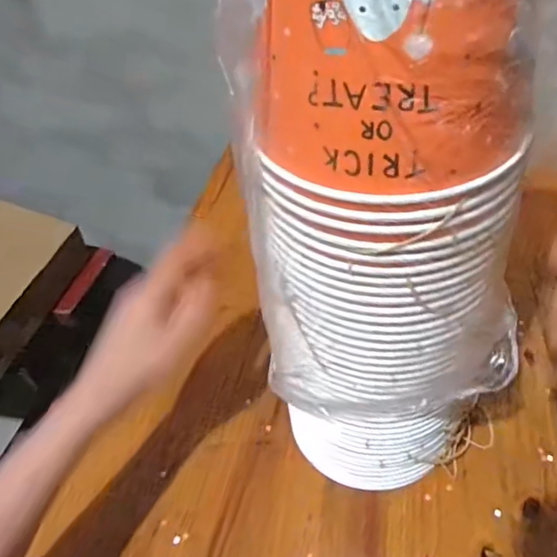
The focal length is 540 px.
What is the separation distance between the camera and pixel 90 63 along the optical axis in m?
1.033

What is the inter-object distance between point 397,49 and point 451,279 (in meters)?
0.143

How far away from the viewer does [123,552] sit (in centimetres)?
48.8

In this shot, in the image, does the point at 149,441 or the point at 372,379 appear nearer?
the point at 372,379

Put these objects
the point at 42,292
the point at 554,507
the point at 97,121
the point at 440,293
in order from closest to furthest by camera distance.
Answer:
1. the point at 440,293
2. the point at 554,507
3. the point at 42,292
4. the point at 97,121

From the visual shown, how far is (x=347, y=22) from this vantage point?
0.220 m

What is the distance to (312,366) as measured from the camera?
0.391 metres

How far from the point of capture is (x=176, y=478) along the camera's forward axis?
527mm

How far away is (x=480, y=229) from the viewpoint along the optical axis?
0.287 m

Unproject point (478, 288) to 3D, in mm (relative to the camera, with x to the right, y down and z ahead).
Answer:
(126, 6, 328)

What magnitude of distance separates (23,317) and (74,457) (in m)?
0.571

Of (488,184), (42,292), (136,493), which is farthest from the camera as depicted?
(42,292)

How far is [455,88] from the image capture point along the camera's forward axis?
23.1 centimetres

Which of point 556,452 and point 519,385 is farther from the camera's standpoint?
point 519,385

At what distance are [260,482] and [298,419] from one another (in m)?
0.064

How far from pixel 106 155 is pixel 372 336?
0.901 metres

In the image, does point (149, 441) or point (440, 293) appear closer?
point (440, 293)

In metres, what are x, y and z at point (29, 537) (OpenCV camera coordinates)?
(-0.163, 0.172, 0.401)

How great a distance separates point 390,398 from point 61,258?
0.752 meters

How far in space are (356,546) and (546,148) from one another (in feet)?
1.289

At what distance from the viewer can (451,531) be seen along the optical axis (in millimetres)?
460

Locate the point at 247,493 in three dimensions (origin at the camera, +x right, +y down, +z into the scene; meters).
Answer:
(-0.025, 0.191, 0.509)

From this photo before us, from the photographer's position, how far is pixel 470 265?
1.010ft
